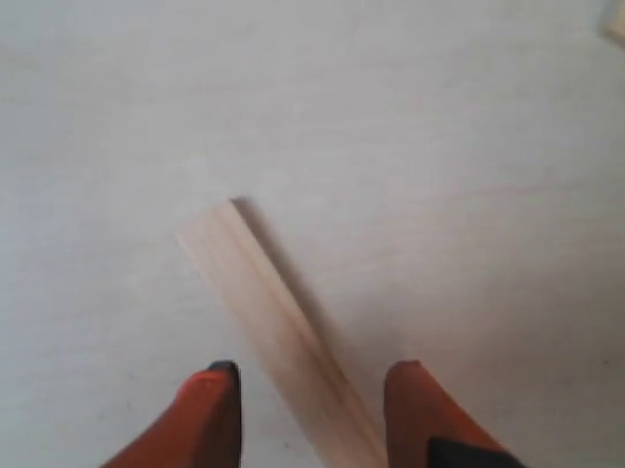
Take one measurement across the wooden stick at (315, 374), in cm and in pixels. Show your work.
Physical size: about 1.7 cm
Edges: (282, 396), (335, 362)
Apparent size = sqrt((335 - 282)^2 + (396 - 362)^2) = 63 px
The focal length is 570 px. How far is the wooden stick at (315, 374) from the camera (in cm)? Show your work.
Distance from the camera = focal length * physical size / apparent size = 570 * 1.7 / 63 = 15.4 cm
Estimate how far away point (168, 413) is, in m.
0.092
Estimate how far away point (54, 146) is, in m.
0.155
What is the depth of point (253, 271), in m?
0.160
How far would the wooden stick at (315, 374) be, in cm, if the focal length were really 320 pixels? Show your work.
Distance from the camera = focal length * physical size / apparent size = 320 * 1.7 / 63 = 8.6 cm
